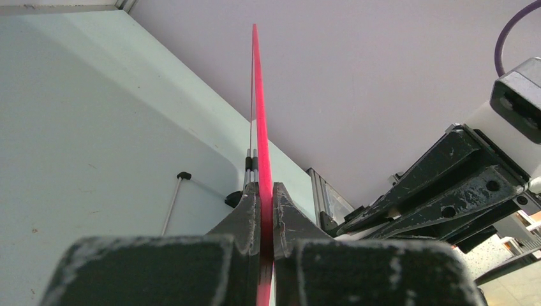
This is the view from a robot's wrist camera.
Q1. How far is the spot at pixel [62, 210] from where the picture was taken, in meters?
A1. About 0.290 m

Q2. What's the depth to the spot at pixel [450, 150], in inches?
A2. About 8.1 in

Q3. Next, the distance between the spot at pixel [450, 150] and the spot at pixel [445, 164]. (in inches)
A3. About 0.4 in

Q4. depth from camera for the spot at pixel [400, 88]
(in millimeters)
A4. About 789 mm

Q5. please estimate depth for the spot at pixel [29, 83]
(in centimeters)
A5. About 36.1 cm

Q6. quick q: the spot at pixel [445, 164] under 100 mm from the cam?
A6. No

